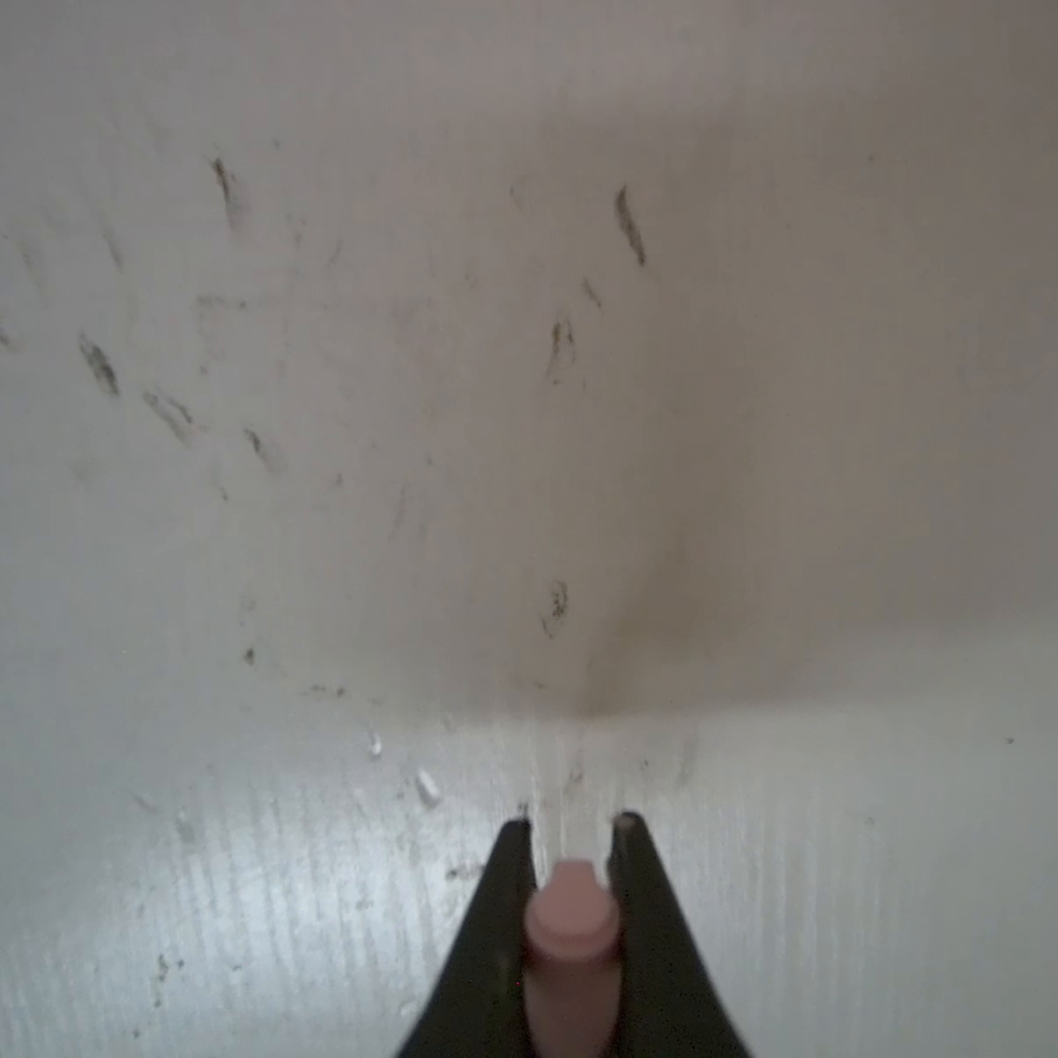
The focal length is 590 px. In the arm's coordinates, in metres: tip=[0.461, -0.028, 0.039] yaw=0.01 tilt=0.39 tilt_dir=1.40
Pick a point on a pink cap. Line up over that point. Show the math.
Pink cap: at (569, 909)
Going straight down, the gripper lands at: (564, 852)
Offset right in the picture ≈ -0.001 m
Offset up in the picture ≈ 0.006 m, after correcting for the viewing angle (in raw pixels, the point is below the landing spot)
Picture right, in the arm's axes = (cos(yaw), sin(yaw)) = (cos(0.01), sin(0.01)) = (1.000, 0.010)
Picture up, in the arm's axes = (-sin(yaw), cos(yaw)) = (-0.010, 1.000)
Move = offset right × picture right + offset up × picture up = -0.001 × (1.000, 0.010) + 0.006 × (-0.010, 1.000) = (-0.001, 0.006) m
Target = tip + move = (0.461, -0.028) + (-0.001, 0.006) = (0.460, -0.022) m
Length of the move = √((-0.001)² + 0.006²) = 0.006 m
Lined up to begin with (within 0.02 m)? 0.006 < 0.02, so yes
